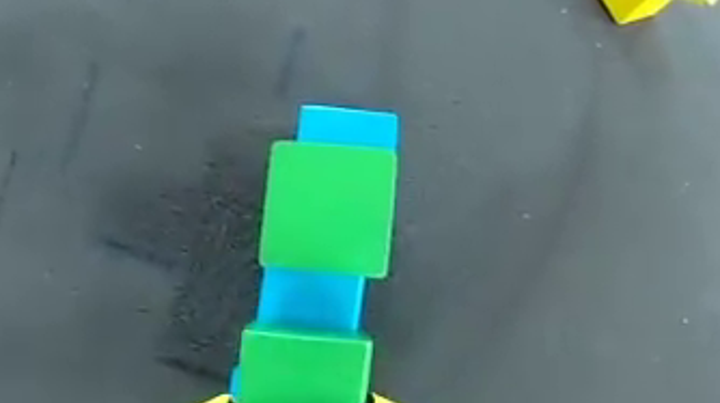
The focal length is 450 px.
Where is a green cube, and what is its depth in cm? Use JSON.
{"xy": [330, 192], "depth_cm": 10.6}
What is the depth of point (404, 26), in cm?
16.9
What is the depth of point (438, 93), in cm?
16.5
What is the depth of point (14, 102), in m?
0.184
